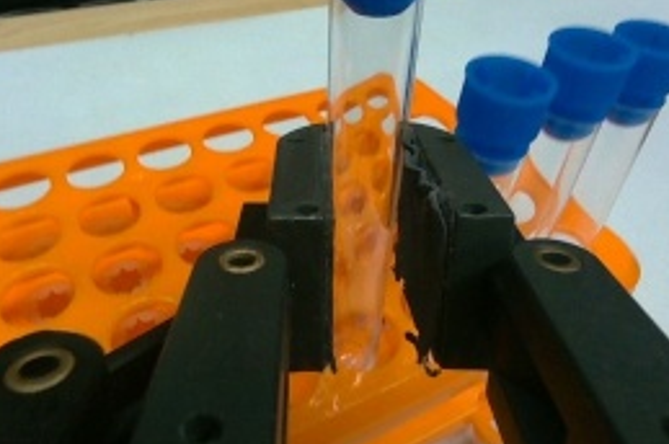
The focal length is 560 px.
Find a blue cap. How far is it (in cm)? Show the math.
Pixel: (507, 91)
Opposite edges: (461, 94), (535, 131)
Size in the image = √((535 - 461)² + (131 - 94)²) = 83 px
Physical size ≈ 1.4 cm
Distance = focal length · physical size / size in the image = 560 · 1.4 / 83 = 9.4 cm
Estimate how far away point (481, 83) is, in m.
0.101
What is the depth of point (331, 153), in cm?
8.4
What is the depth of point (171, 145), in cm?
19.6
